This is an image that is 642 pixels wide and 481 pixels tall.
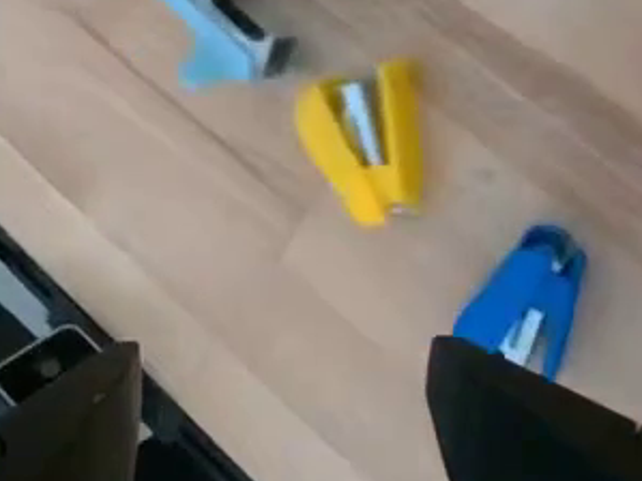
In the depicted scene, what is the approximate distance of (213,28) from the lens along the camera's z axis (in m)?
0.18

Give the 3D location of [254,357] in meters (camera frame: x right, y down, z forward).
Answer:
(-0.024, 0.041, 0.246)

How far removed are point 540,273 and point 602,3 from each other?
0.06 meters

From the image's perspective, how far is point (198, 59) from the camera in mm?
176

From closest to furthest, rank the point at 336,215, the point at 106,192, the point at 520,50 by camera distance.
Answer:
the point at 520,50 < the point at 336,215 < the point at 106,192

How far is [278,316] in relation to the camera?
0.23 meters

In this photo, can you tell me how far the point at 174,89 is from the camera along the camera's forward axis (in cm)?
21.9

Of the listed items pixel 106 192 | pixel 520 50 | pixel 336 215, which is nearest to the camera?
pixel 520 50

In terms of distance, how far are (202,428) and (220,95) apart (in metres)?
0.14

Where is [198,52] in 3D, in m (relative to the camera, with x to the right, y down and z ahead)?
(-0.032, -0.048, 0.177)

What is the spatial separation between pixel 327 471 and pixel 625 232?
0.13 m

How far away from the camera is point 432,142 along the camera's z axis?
0.18 m

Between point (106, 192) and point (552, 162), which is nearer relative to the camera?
point (552, 162)

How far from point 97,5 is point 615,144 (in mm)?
160

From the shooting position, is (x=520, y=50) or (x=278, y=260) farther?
(x=278, y=260)

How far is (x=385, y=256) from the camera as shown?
204 millimetres

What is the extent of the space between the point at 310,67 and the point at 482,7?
0.05m

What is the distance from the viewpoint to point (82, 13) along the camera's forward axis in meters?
0.23

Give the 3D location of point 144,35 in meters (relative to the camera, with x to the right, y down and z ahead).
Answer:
(-0.056, -0.066, 0.217)

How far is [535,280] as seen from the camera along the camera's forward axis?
168 mm

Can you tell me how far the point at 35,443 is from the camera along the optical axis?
0.217ft
